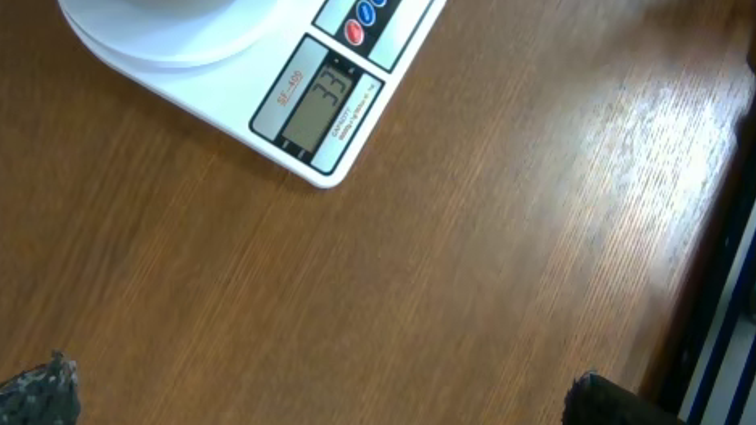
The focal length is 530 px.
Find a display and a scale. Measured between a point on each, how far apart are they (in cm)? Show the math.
Display: at (326, 92), depth ≈ 30.7 cm
Scale: at (281, 57), depth ≈ 30.4 cm
Difference in the image plane ≈ 3.3 cm
Depth difference = 30.7 - 30.4 = 0.3 cm
Distance = √(difference in the image plane² + depth difference²) = √(3.3² + 0.3²) = 3.3 cm
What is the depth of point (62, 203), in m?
0.308
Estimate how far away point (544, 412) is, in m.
0.305
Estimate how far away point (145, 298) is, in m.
0.303
